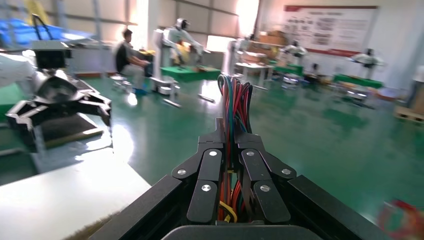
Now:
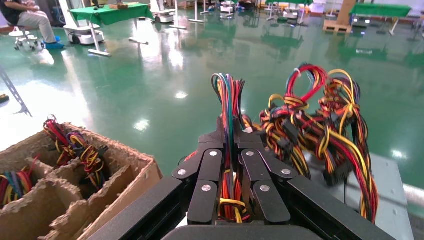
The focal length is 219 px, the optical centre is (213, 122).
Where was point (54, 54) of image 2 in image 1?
[137, 98]
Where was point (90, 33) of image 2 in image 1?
[169, 85]
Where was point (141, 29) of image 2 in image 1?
[210, 88]
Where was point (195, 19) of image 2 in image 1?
[260, 86]
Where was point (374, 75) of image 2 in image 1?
out of view
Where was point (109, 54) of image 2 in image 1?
[180, 106]
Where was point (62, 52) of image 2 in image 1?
[144, 97]
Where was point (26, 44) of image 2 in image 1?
[120, 87]
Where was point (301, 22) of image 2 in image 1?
[367, 103]
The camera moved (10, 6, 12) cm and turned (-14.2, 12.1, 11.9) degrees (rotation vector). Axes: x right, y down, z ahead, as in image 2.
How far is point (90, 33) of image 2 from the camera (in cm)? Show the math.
In image 1: (169, 85)
Lens distortion: small
With the camera's turn undone = (169, 85) rotated by (14.2, -12.1, -11.9) degrees = (98, 38)
Shift in x = 98 - 90 = 8 px, too small to triangulate
Depth by eye: about 376.3 cm
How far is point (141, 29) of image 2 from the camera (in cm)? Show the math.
In image 1: (210, 88)
Lens distortion: small
With the camera's turn undone = (210, 88) rotated by (14.2, -12.1, -11.9) degrees = (147, 34)
Shift in x = 147 - 141 = 6 px, too small to triangulate
Depth by eye: about 500.3 cm
